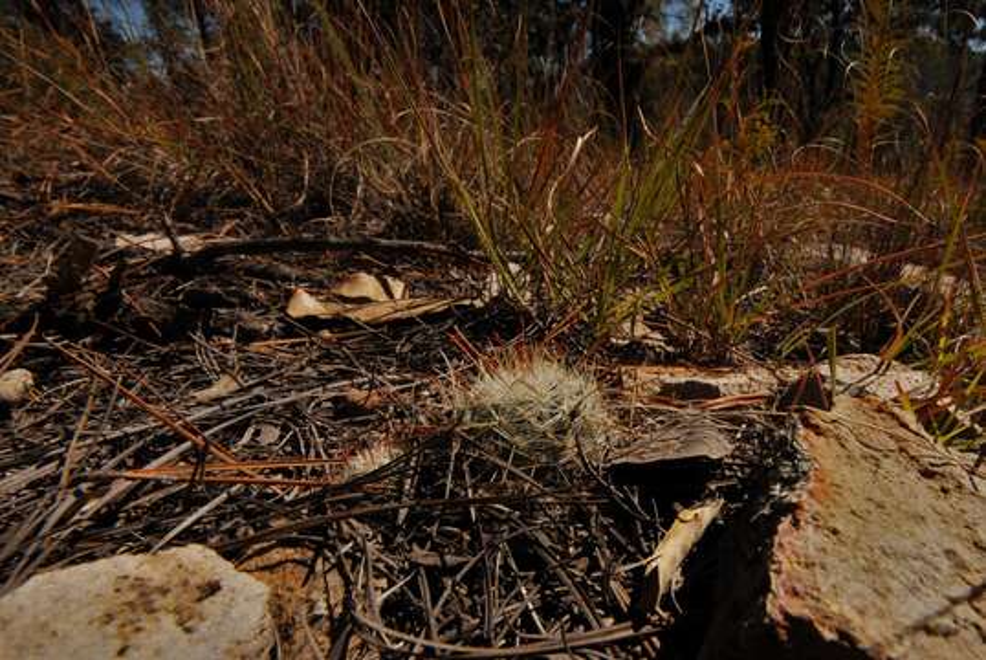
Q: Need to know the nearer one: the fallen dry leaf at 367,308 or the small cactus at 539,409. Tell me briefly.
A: The small cactus is nearer the lens.
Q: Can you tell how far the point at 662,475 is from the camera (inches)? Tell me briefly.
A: I'd estimate 10 in.
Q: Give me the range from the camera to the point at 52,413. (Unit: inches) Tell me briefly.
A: 11 in or so.
